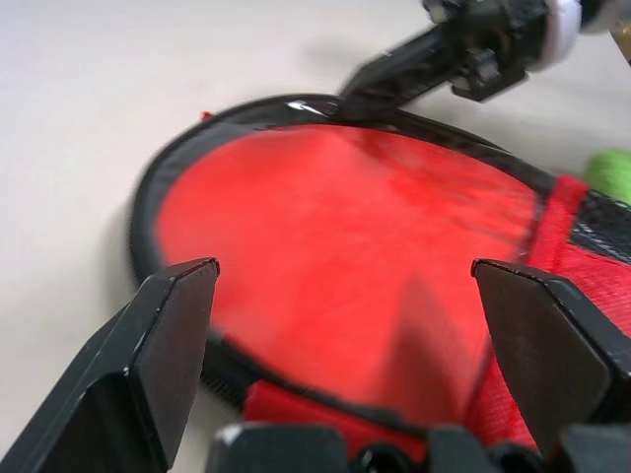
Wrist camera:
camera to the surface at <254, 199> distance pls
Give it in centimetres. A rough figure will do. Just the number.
16
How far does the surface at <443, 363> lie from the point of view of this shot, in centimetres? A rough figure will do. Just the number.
12
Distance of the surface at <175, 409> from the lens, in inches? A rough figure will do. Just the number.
3
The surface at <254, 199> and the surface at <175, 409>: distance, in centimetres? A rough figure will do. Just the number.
10
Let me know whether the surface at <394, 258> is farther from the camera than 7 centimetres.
Yes
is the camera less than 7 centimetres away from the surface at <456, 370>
No
